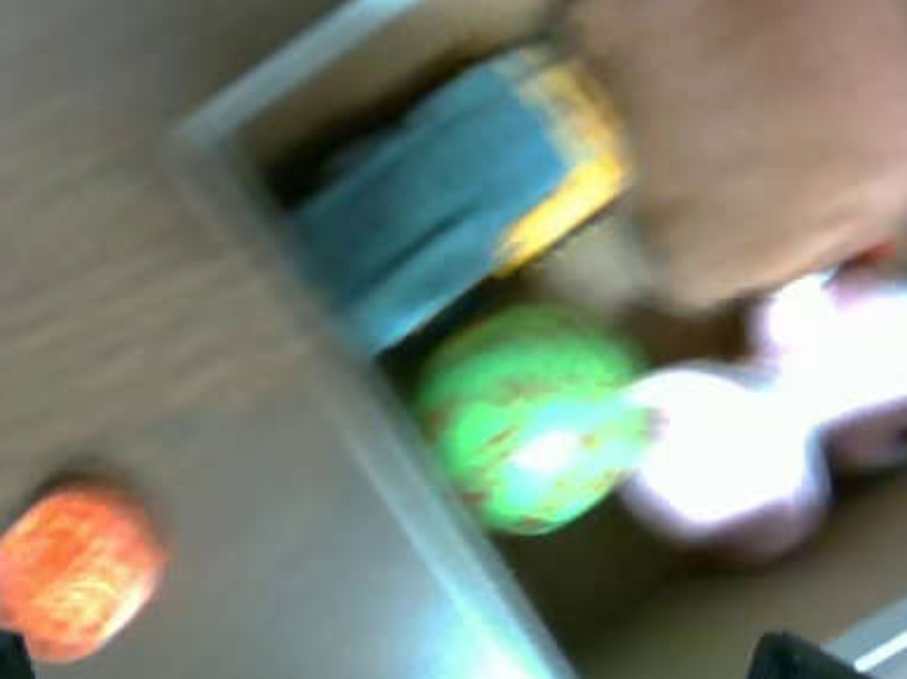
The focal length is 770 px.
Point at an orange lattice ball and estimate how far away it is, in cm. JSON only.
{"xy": [78, 558], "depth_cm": 26.0}
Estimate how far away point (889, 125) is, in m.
0.186
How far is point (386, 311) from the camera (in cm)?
21.4
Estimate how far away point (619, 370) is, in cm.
21.5
